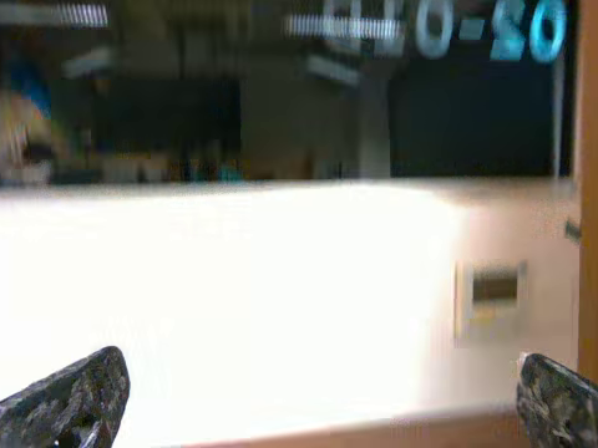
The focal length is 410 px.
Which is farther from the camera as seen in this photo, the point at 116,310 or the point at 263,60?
the point at 263,60

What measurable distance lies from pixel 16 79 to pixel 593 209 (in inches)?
37.60

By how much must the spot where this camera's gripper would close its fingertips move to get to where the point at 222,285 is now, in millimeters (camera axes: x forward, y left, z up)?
(531, 122, -59)

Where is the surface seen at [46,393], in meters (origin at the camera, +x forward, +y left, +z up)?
(0.072, 0.043, -0.029)

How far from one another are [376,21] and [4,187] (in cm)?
65.1

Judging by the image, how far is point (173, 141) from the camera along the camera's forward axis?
670 millimetres

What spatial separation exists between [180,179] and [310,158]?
21.7cm

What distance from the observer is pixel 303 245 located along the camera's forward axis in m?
0.631

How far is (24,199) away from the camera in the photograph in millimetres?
596

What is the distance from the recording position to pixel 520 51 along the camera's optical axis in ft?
2.235

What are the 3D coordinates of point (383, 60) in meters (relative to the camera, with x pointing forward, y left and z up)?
(0.670, -0.142, 0.276)

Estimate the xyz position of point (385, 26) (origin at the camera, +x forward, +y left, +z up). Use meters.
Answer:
(0.664, -0.145, 0.330)

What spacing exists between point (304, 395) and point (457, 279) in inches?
12.29

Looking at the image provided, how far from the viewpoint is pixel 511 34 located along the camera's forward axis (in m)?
0.677

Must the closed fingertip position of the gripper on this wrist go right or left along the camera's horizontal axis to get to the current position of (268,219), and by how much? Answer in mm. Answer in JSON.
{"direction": "left", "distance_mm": 52}

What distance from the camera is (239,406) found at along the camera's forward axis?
2.116 ft

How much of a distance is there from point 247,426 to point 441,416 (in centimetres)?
32.7

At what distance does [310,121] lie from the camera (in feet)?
2.215

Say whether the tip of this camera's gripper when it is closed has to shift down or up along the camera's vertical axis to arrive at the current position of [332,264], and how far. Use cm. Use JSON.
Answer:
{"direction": "down", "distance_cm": 2.9}

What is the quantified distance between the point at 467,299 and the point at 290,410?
340 mm

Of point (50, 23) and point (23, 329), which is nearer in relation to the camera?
point (23, 329)

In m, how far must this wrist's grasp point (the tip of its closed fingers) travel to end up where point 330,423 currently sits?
0.639

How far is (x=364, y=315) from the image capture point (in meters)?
0.648

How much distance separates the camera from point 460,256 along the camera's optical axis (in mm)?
652
